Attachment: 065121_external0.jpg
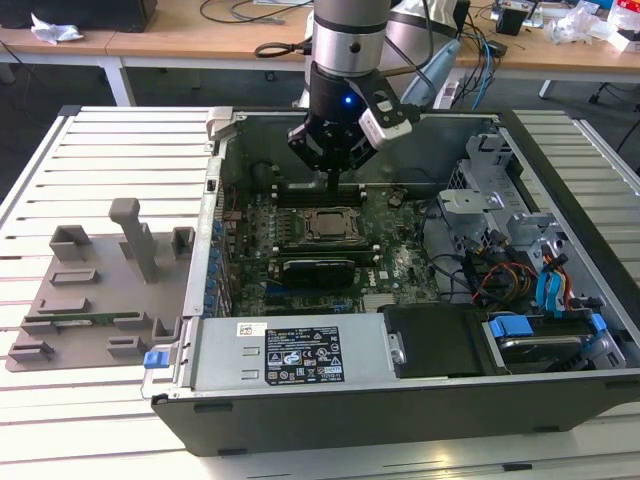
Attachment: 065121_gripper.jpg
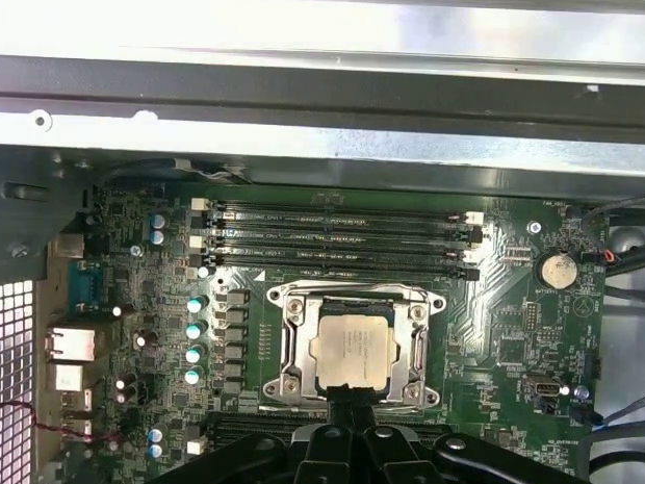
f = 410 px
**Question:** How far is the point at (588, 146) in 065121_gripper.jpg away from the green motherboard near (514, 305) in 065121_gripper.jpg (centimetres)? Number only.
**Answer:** 17.2

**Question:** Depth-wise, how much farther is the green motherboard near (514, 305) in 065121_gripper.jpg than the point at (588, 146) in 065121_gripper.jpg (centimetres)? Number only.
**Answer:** 15.2

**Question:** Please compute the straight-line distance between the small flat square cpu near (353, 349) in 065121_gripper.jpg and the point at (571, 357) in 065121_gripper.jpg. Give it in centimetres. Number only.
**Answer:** 13.2

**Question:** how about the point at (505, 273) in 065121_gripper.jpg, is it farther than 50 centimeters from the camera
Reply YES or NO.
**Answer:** NO

